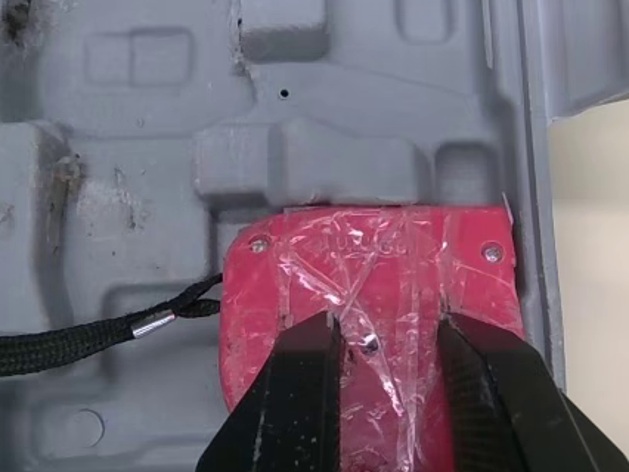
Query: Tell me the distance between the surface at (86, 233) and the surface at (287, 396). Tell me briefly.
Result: My estimate is 7.7 centimeters.
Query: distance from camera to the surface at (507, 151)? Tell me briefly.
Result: Its depth is about 12.4 centimeters.
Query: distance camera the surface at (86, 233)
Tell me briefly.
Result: Depth: 12.8 centimeters.
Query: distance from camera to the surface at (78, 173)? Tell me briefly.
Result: I'd say 13.0 centimeters.
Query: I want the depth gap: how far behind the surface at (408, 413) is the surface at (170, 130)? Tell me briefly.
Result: Just about 3.9 centimeters.
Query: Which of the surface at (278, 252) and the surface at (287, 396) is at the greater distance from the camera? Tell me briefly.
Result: I'd go with the surface at (278, 252).
